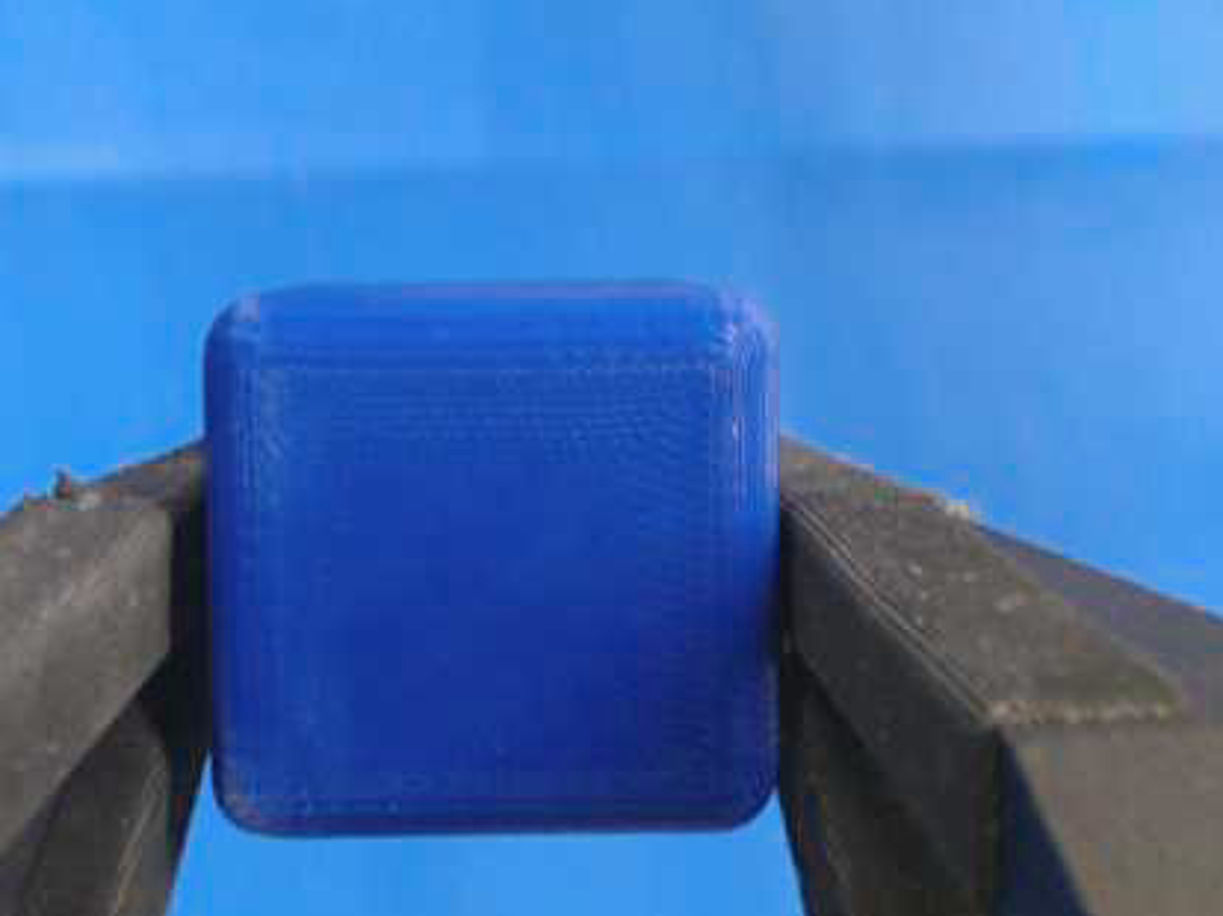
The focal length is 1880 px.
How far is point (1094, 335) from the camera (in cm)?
35.9
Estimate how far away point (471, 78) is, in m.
0.357
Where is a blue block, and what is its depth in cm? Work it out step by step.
Position in the image: (491, 559)
Edge pixels: (208, 561), (778, 561)
Apparent size = 778 - 208 = 570 px
Real size: about 4.2 cm
Distance from the camera = focal length * real size / apparent size = 1880 * 4.2 / 570 = 13.9 cm
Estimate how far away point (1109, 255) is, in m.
0.360
